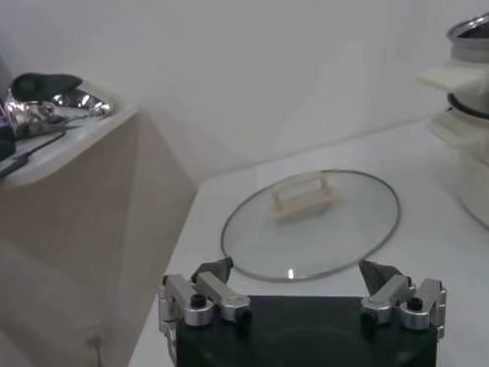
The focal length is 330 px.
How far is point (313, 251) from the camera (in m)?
0.441
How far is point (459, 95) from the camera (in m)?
0.364
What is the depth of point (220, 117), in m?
0.711
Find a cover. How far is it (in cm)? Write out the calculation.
Position in the image: (310, 223)
Endpoints: (223, 254), (396, 196)
Span in the image = √((396 − 223)² + (254 − 196)²) = 182 px
Physical span ≈ 27.3 cm
Distance = focal length × physical span / span in the image = 330 × 27.3 / 182 = 49.5 cm
